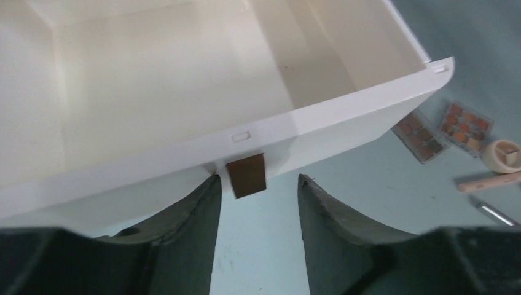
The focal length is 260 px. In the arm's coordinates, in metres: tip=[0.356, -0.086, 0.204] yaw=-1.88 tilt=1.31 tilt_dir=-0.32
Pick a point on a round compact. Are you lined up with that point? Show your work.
Round compact: pixel (502, 155)
Going straight down, the gripper lands at: (259, 179)
Offset right in the picture ≈ 0.350 m
Offset up in the picture ≈ 0.098 m
Picture right, in the arm's axes = (cos(yaw), sin(yaw)) = (cos(-1.88), sin(-1.88)) = (-0.304, -0.953)
Picture up, in the arm's axes = (-sin(yaw), cos(yaw)) = (0.953, -0.304)
Move = offset right · picture right + offset up · picture up = 0.350 · (-0.304, -0.953) + 0.098 · (0.953, -0.304) = (-0.013, -0.363) m
Goal = tip + move = (0.356, -0.086) + (-0.013, -0.363) = (0.343, -0.449) m
Length of the move = √((-0.013)² + (-0.363)²) = 0.363 m
Lined up (within 0.02 m)? 0.363 ≥ 0.02, so no
